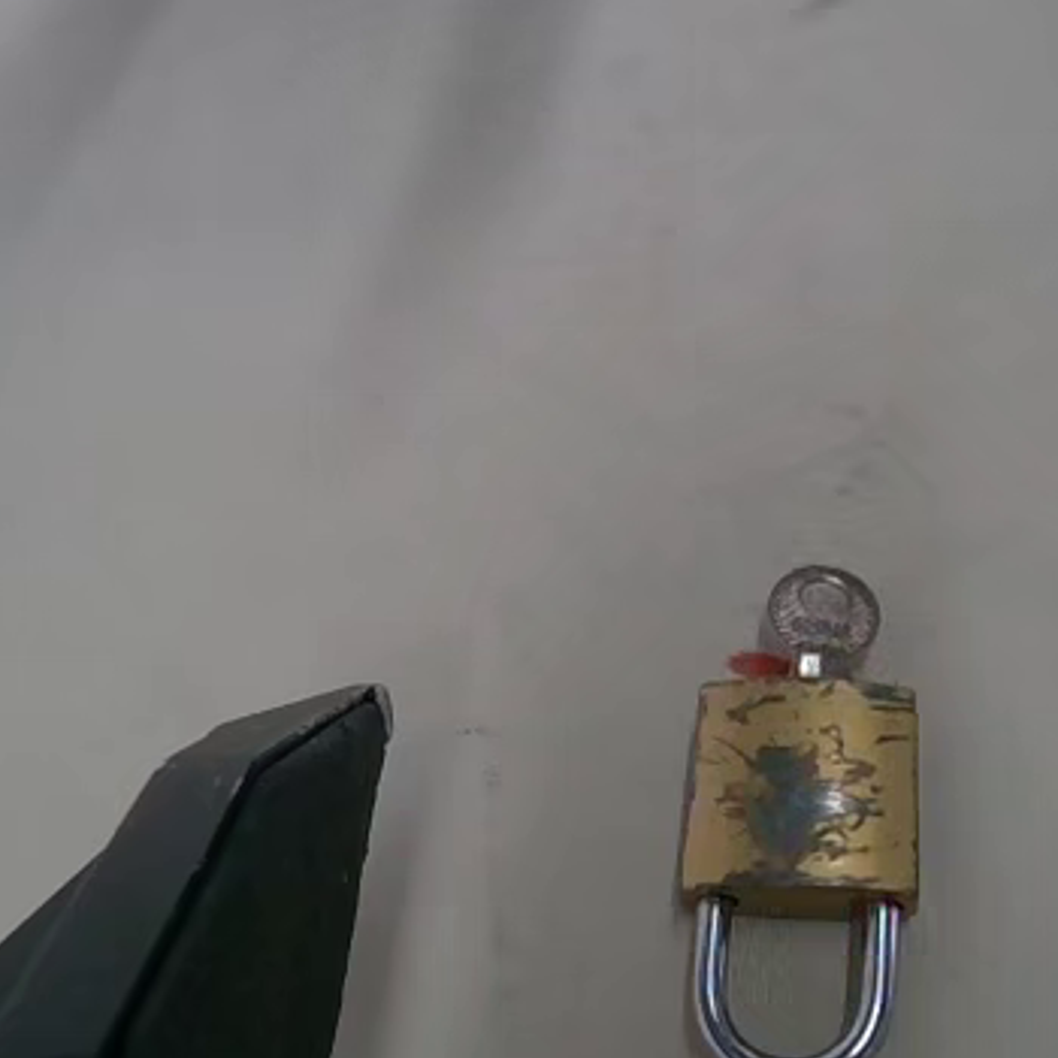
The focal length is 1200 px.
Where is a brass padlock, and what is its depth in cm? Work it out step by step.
Position in the image: (799, 814)
Opposite edges: (684, 828), (917, 828)
Apparent size = 917 - 684 = 233 px
Real size ≈ 2.2 cm
Distance = focal length * real size / apparent size = 1200 * 2.2 / 233 = 11.3 cm
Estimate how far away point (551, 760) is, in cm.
12.6
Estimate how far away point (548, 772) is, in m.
0.125
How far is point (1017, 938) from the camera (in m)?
0.114
